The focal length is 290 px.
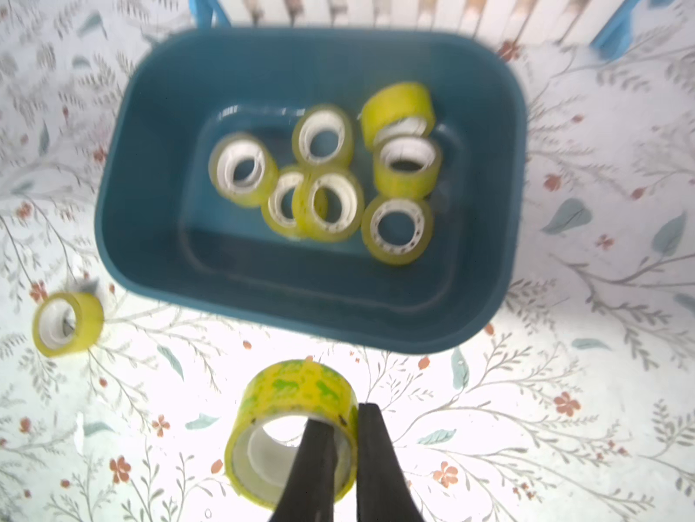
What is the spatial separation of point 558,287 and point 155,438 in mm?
318

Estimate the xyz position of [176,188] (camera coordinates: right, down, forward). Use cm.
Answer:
(-13.8, -5.4, 23.2)

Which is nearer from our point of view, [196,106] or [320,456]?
[320,456]

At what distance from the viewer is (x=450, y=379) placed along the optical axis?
205mm

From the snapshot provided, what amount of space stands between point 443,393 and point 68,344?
0.957 feet

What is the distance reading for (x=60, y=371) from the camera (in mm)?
249

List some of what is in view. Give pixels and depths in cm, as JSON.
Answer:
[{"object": "tabletop", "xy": [563, 407], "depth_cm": 19.3}, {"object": "storage box", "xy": [120, 226], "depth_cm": 18.9}]

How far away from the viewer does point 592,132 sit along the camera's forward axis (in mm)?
208

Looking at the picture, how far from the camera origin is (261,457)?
0.337 ft

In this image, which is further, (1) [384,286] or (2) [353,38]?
(1) [384,286]

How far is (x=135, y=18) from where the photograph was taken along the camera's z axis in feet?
0.918

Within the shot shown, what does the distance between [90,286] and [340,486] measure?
0.930 ft

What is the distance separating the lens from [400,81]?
0.639 ft

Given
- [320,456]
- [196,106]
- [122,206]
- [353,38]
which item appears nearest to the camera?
[320,456]

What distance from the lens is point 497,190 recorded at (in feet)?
0.544

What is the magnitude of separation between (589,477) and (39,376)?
0.427m

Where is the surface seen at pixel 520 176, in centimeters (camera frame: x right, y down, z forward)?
(8.6, -4.0, 14.7)

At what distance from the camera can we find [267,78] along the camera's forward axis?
0.213 meters
